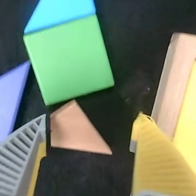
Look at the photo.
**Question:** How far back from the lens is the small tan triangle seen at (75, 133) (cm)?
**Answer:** 12.4 centimeters

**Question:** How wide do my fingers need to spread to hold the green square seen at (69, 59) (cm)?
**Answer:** 3.4 centimeters

